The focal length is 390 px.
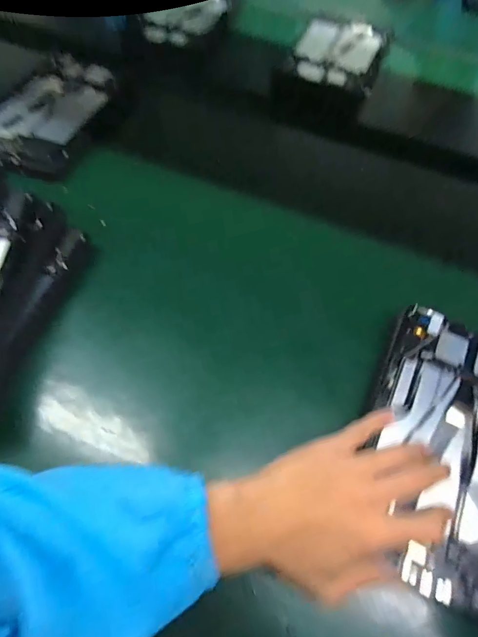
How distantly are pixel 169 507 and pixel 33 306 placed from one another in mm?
260

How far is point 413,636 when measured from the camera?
29.5cm

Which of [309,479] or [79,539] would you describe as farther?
[309,479]

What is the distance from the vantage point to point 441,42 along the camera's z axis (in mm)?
943

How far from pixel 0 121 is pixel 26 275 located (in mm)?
307

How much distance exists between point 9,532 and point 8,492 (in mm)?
26

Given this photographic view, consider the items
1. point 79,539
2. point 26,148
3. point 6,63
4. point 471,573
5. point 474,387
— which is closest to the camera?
point 79,539

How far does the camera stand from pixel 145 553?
9.67 inches

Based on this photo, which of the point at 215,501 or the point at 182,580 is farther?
the point at 215,501

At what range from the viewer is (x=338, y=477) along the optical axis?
11.16 inches

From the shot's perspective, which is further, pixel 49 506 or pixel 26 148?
pixel 26 148

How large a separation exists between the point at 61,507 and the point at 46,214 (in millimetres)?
308

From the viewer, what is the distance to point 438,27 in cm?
93.0

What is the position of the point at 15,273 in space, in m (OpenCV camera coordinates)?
(-0.221, -0.044, 0.383)

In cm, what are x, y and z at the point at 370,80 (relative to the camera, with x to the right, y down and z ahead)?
(22.0, -39.9, 65.1)

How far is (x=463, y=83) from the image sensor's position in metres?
0.956

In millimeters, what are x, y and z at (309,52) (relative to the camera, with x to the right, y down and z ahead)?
(123, -462, 674)

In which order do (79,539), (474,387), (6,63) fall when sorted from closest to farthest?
(79,539), (474,387), (6,63)

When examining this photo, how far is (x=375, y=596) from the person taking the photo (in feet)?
1.017

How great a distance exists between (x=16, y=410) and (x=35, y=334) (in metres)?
0.078

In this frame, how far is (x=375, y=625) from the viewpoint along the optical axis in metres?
0.305

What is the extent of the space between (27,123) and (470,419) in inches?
25.88

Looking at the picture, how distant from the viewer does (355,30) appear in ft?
2.341
